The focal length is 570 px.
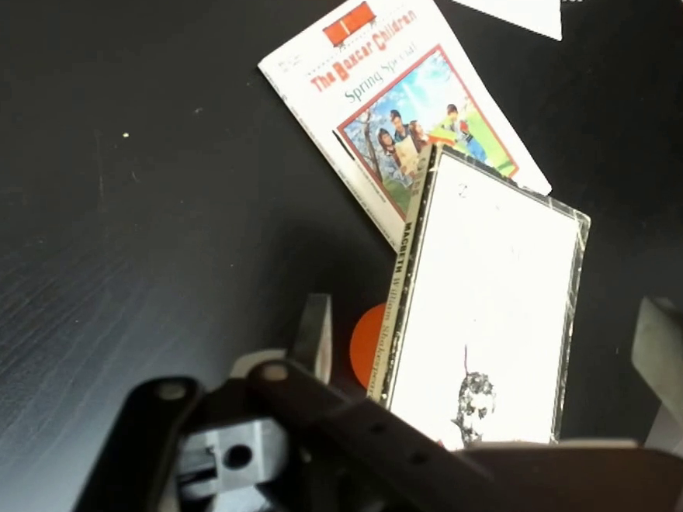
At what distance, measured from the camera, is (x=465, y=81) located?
40.1cm

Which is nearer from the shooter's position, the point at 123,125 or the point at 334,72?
the point at 123,125

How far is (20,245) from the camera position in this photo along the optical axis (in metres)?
0.265

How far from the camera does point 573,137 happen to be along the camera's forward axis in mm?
472

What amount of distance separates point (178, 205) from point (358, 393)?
151 mm

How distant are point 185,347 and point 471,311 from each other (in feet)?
0.477

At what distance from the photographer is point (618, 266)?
48.7 cm

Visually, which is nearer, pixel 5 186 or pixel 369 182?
pixel 5 186

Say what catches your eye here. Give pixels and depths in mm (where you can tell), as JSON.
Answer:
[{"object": "cup", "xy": [366, 348]}, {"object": "book", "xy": [498, 264], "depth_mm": 276}]

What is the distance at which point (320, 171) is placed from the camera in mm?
346

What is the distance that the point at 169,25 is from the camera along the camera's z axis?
1.008 ft

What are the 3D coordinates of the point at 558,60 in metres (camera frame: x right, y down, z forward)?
(0.183, -0.165, 0.472)

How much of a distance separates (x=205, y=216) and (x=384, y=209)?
11.2cm

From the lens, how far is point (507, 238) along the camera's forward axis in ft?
0.922

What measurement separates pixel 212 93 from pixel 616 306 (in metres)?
0.374

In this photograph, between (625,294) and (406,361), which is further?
(625,294)

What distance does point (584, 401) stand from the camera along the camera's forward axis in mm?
447

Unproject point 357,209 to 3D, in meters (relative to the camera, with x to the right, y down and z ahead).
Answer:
(0.010, -0.029, 0.357)
